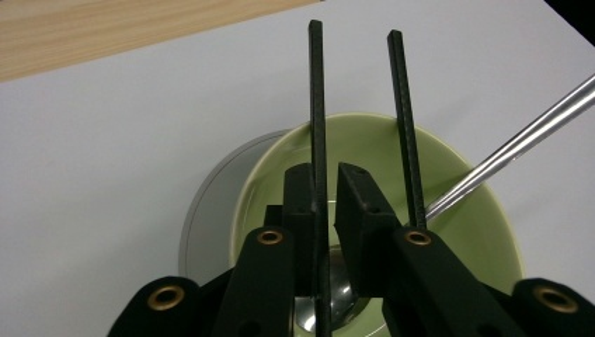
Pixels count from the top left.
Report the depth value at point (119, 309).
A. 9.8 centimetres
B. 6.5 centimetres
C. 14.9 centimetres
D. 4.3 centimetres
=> C
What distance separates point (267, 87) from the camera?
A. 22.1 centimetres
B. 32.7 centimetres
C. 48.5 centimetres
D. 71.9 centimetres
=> A
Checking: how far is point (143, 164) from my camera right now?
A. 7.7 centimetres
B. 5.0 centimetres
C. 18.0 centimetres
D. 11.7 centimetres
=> C
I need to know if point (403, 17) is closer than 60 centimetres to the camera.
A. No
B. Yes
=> B
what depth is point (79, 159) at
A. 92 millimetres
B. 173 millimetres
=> B
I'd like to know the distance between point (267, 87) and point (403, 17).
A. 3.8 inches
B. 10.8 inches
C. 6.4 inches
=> C
